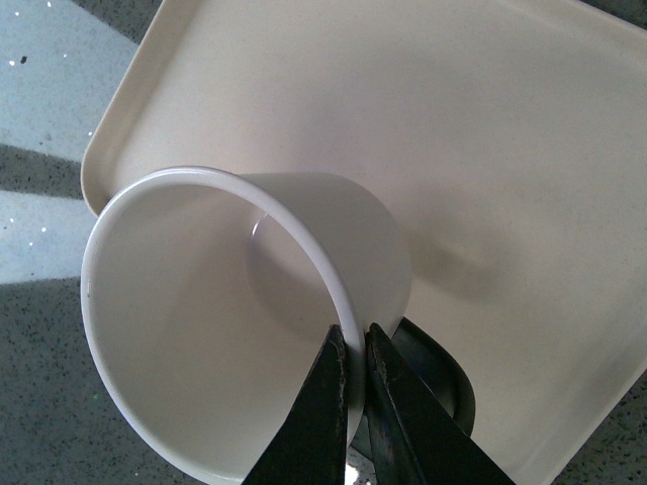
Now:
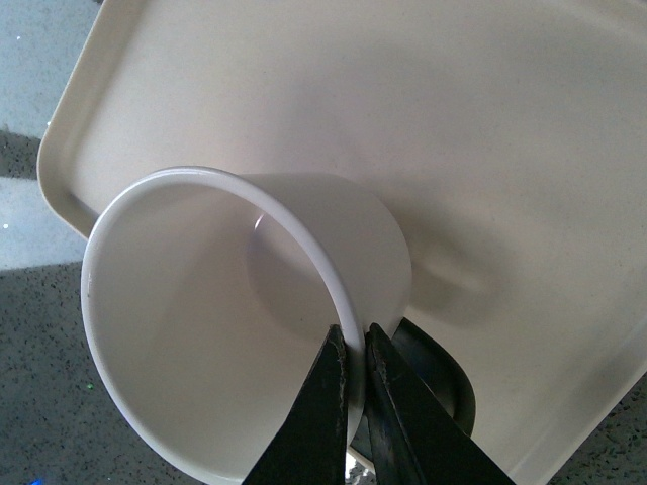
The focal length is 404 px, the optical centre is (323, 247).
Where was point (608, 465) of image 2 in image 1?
[620, 451]
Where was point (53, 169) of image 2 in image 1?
[95, 175]
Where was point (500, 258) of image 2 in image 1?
[516, 258]
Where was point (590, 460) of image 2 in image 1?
[604, 446]
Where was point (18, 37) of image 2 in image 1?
[65, 55]
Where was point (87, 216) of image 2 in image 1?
hidden
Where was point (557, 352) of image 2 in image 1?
[570, 344]
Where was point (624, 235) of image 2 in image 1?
[629, 237]
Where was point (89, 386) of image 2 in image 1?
hidden
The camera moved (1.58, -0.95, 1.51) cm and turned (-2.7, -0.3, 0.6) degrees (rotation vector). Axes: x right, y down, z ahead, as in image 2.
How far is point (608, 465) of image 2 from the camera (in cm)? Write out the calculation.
Same point in image 1: (620, 451)
Lens distortion: small
With the camera's turn undone = (620, 451) rotated by (2.7, 0.3, -0.6) degrees = (619, 425)
Parallax in y = 425 - 465 = -40 px
Pixels from centre = 425 - 247 = 178 px
Depth = (focal length · move down - pixels from centre · move ahead) / parallax = (404 · (-0.95) - 178 · 1.51) / (-40) = (-383.8 - 268.78) / (-40) = -652.58 / (-40) = 16.3 cm
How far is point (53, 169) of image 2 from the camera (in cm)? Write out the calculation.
Same point in image 1: (95, 175)
Lens distortion: small
With the camera's turn undone = (95, 175) rotated by (2.7, 0.3, -0.6) degrees = (95, 158)
Parallax in x = 95 - 53 = 42 px
Pixels from centre = 95 - 323 = -228 px
Depth = (focal length · move right - pixels from centre · move ahead) / parallax = (404 · 1.58 - (-228) · 1.51) / 42 = (638.32 - (-344.28)) / 42 = 982.6 / 42 = 23.4 cm
